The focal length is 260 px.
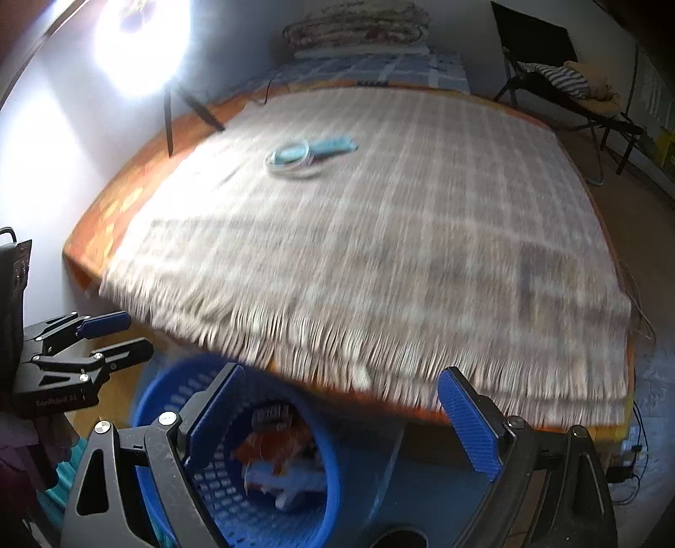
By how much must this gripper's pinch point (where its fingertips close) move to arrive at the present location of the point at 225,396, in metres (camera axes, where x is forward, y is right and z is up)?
(-0.041, -0.045, -0.003)

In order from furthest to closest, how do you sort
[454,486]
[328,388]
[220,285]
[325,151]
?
[454,486]
[325,151]
[220,285]
[328,388]

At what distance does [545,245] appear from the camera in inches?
7.24

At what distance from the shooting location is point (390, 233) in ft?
0.70

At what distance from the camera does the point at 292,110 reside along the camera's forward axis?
1.289 feet

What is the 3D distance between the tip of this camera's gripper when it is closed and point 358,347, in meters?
0.04

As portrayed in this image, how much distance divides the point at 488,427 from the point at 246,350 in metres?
0.17

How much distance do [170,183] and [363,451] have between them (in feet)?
1.82

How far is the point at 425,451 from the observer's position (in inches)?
14.55

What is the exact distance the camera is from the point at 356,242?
21.5 centimetres

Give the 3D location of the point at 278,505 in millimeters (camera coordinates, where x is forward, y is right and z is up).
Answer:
(293, -94, -326)

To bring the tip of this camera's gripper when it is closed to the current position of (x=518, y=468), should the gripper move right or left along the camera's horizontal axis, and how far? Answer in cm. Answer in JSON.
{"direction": "right", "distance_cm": 4.8}

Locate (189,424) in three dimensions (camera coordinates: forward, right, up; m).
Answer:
(0.066, -0.048, -0.042)

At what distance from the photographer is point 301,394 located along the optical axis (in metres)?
0.21

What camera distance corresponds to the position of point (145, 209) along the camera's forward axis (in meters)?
0.32

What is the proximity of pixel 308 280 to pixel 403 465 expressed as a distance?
0.37 meters

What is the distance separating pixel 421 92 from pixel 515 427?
0.54 metres

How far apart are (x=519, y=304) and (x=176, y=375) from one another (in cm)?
34.5

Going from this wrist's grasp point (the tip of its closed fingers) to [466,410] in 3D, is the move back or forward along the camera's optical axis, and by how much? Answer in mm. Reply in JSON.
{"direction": "back", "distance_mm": 48}

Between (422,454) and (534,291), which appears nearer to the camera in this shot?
(534,291)

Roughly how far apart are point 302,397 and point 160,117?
3.479ft

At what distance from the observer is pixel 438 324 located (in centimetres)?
17.6

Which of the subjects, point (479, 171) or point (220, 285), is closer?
point (220, 285)

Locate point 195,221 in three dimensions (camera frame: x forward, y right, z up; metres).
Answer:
(0.267, -0.171, 0.086)

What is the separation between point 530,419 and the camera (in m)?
0.13

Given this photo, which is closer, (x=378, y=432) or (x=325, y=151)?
(x=325, y=151)

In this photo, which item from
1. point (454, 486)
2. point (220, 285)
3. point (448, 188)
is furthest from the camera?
point (454, 486)
